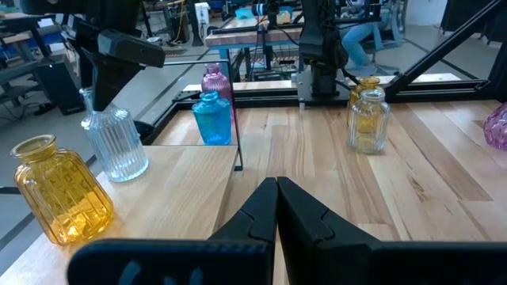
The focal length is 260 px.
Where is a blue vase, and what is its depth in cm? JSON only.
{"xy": [211, 108], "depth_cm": 45.7}
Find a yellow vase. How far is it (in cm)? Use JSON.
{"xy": [60, 189], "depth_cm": 25.1}
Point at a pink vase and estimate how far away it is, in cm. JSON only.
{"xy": [495, 125], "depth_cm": 40.0}
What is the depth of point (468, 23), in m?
0.495
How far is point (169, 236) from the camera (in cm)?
27.0
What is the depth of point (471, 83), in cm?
58.2
